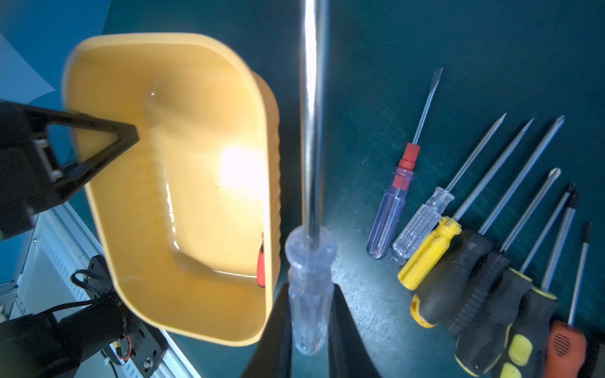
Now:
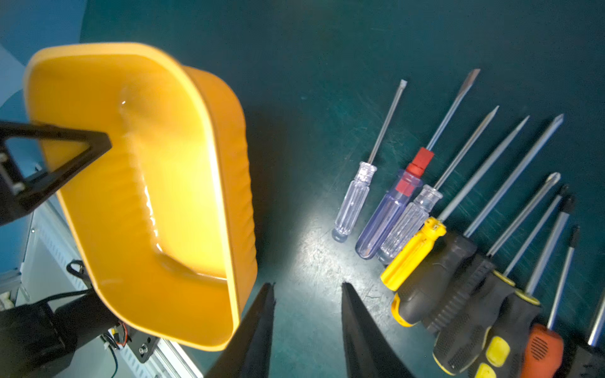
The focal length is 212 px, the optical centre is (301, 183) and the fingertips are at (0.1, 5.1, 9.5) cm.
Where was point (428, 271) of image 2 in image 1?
[446, 270]
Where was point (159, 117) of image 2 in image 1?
[187, 112]
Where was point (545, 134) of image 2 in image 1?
[548, 134]
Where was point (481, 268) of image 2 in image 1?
[496, 264]
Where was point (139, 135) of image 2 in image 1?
[165, 130]
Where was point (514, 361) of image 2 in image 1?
[538, 359]
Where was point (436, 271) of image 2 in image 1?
[454, 270]
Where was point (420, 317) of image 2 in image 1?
[441, 318]
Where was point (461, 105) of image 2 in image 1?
[472, 112]
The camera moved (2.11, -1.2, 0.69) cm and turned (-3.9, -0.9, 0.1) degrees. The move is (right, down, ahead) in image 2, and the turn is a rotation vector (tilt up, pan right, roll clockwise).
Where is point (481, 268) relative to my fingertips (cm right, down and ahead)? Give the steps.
Match in image 1: (496, 264)
Lens distortion: small
Without the rotation = (496, 264) rotated by (3.9, 0.9, -0.1) degrees = (498, 249)
Parallax in y = 249 − 268 = -19 px
Pixels from centre = 249 − 183 = 66 px
Depth = (focal length × move down − pixels from centre × move ahead) ÷ parallax = (212 × (-1.2) − 66 × 0.69) ÷ (-19) = (-254.4 − 45.54) ÷ (-19) = -299.94 ÷ (-19) = 15.8 cm
Right of the camera ≈ 13.4 cm
Down from the camera ≈ 6.0 cm
Offset = (right, down, depth) − fingertips = (13.4, 6.0, 15.8) − (0.1, 5.1, 9.5) = (13.3, 0.9, 6.3) cm
Between the fingers? no
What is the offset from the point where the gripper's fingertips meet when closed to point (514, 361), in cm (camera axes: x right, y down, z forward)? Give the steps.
Match in image 1: (538, 359)
Lens distortion: small
Without the rotation = (538, 359) rotated by (3.9, 0.9, -0.1) degrees = (533, 338)
Parallax in y = 338 − 361 = -23 px
Pixels from centre = 338 − 183 = 155 px
Depth = (focal length × move down − pixels from centre × move ahead) ÷ parallax = (212 × (-1.2) − 155 × 0.69) ÷ (-23) = (-254.4 − 106.95) ÷ (-23) = -361.35 ÷ (-23) = 15.7 cm
Right of the camera ≈ 15.8 cm
Down from the camera ≈ 12.4 cm
Offset = (right, down, depth) − fingertips = (15.8, 12.4, 15.7) − (0.1, 5.1, 9.5) = (15.7, 7.3, 6.2) cm
Between the fingers? no
